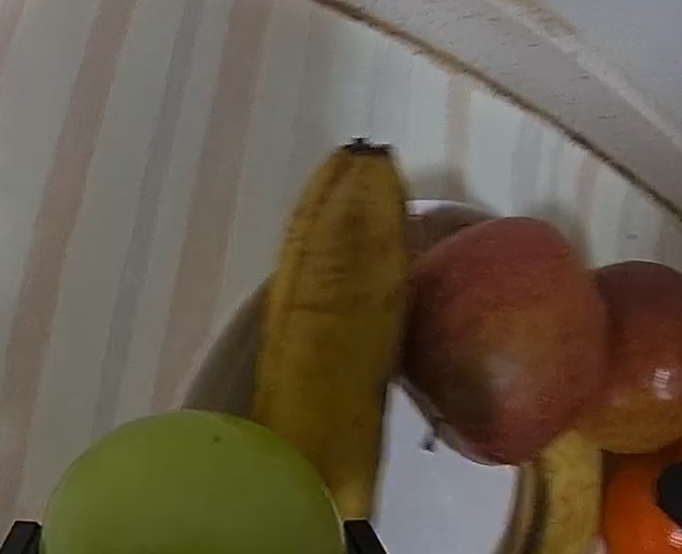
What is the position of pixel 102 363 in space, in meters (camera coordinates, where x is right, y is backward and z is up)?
(-0.062, -0.155, -0.022)

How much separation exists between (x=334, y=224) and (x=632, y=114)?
19.4 cm

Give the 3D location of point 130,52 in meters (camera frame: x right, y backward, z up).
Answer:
(-0.059, -0.172, 0.069)

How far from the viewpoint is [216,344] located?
14.2 centimetres

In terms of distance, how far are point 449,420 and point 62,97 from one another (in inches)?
5.27

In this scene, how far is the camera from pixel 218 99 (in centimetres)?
18.5

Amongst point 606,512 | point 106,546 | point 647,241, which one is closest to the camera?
point 106,546

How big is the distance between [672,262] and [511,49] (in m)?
0.168

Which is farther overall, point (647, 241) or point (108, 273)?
point (647, 241)

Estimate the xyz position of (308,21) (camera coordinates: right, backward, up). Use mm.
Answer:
(-7, -208, 89)

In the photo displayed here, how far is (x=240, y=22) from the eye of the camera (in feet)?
0.637

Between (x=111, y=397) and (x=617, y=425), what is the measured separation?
0.146 metres

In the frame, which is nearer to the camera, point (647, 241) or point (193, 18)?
point (193, 18)

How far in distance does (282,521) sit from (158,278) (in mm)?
96

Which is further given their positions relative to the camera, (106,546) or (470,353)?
(470,353)

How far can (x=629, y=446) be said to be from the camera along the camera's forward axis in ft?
0.586

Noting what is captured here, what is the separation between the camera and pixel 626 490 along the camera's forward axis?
0.631 feet

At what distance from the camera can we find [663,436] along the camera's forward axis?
173mm

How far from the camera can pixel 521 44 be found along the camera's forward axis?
0.227m

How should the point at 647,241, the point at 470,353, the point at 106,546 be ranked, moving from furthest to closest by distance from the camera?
the point at 647,241, the point at 470,353, the point at 106,546

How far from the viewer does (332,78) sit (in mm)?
210

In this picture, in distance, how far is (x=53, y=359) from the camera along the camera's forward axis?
148mm

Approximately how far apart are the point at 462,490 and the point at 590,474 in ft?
0.155
